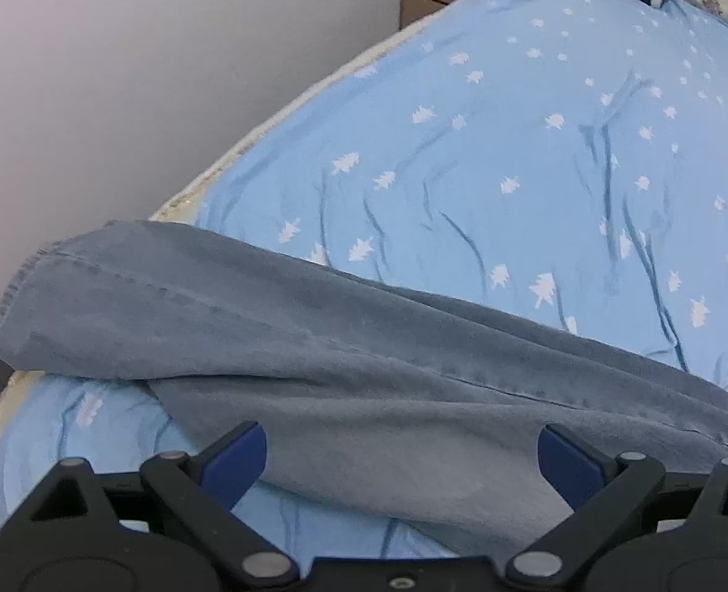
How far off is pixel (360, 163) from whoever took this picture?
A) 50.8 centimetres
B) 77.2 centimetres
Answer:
A
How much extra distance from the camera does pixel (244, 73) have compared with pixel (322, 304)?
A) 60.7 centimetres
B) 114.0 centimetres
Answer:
A
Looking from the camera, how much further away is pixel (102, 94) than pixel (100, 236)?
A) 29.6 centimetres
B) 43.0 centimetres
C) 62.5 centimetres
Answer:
A
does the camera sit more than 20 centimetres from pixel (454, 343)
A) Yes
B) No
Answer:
A
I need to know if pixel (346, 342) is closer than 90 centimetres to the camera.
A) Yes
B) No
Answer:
A
